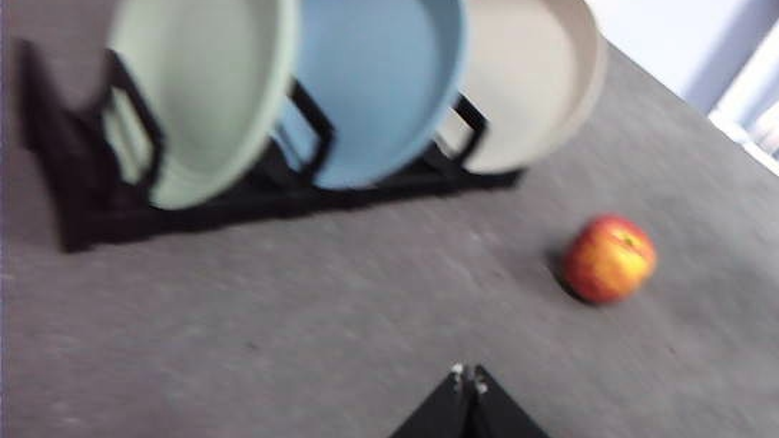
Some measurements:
* **TCP to the blue plate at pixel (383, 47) along tool axis:** 431 millimeters
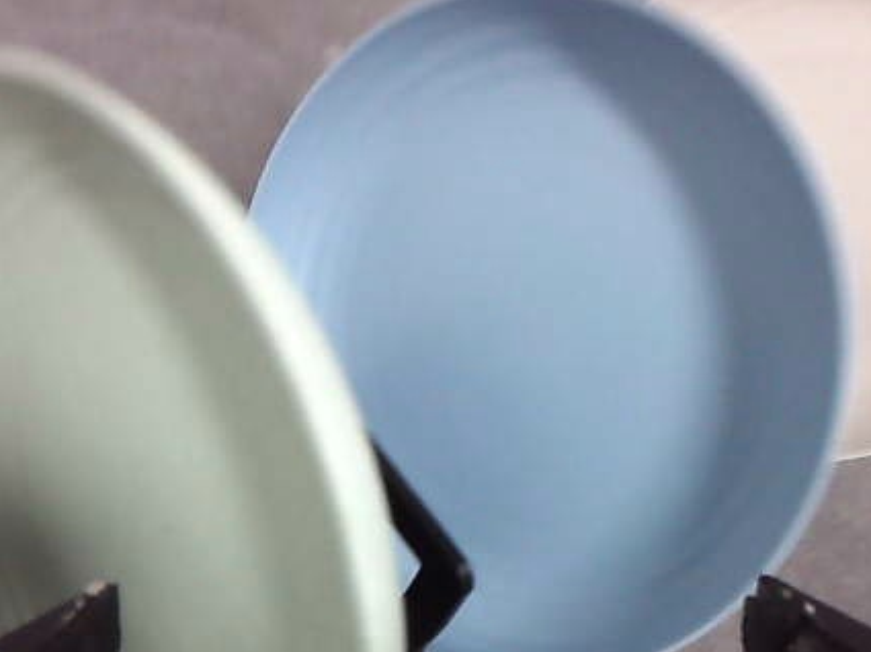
* **TCP to the blue plate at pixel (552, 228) along tool axis:** 166 millimeters
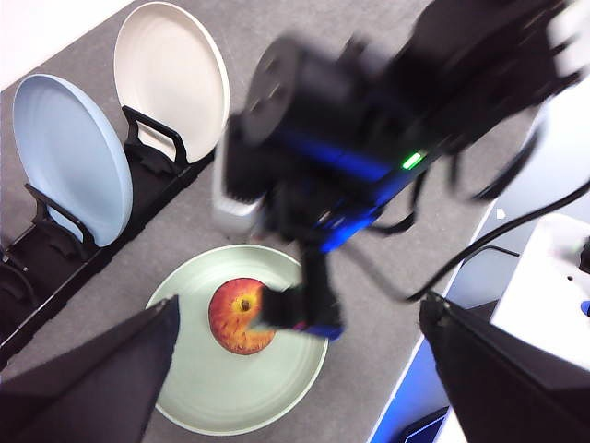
* **TCP to the apple along tool axis:** 243 millimeters
